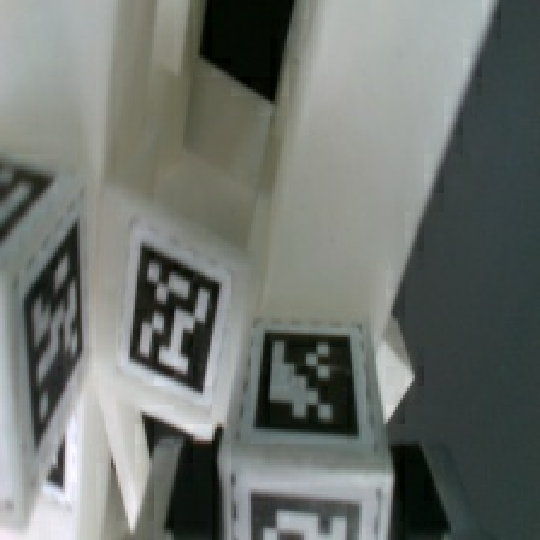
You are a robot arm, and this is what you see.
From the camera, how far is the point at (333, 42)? 8.0cm
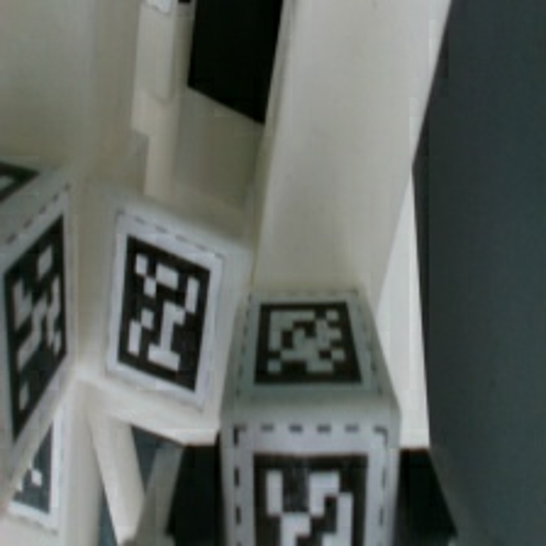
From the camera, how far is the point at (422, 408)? 15.8cm
